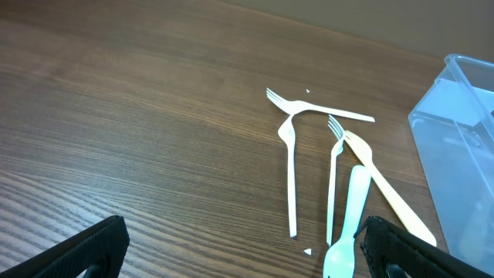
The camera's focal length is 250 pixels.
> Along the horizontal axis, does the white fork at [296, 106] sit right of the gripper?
Yep
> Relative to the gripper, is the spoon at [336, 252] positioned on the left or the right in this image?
right
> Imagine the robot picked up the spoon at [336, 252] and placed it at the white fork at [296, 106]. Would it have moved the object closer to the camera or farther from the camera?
farther
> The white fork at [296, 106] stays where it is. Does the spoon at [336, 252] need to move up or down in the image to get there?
up
